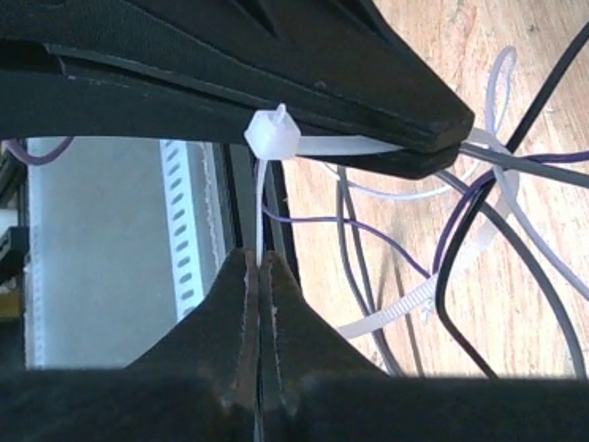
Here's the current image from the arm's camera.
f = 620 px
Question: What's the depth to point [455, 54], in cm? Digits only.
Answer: 24.2

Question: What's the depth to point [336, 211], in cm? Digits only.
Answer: 29.9

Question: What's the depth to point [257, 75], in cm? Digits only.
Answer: 11.5

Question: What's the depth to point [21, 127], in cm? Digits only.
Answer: 13.3

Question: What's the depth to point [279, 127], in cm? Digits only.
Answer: 11.5

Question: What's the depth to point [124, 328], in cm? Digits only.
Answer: 49.8

